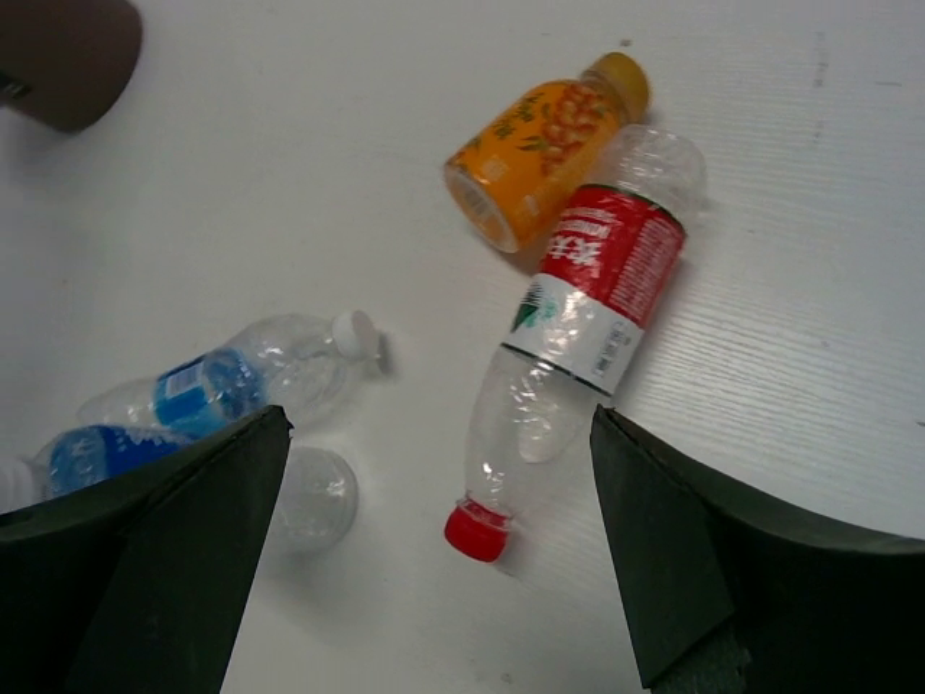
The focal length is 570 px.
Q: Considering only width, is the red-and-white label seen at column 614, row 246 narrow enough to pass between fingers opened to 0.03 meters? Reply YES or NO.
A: NO.
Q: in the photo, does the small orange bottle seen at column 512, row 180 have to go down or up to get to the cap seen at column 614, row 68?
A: Up.
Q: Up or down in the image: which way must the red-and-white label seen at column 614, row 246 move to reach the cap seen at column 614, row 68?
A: Up.
